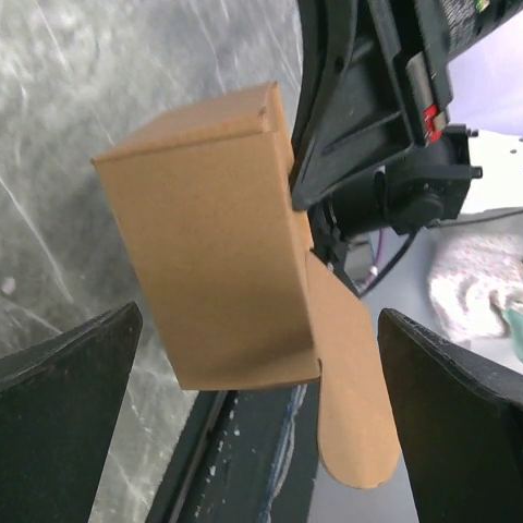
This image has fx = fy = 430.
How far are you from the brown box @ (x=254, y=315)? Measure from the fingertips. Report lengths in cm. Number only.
0.8
